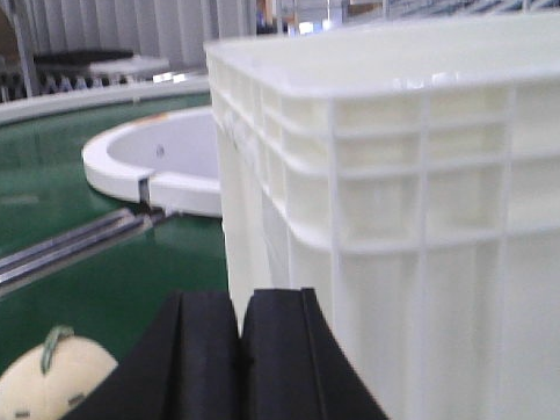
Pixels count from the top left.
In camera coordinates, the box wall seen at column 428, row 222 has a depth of 20.3 centimetres.
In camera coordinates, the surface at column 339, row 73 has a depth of 44.5 centimetres.
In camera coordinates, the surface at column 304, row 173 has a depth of 19.5 centimetres.
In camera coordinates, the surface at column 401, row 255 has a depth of 20.3 centimetres.
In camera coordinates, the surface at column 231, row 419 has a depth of 8.2 centimetres.
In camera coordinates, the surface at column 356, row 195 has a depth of 19.5 centimetres.
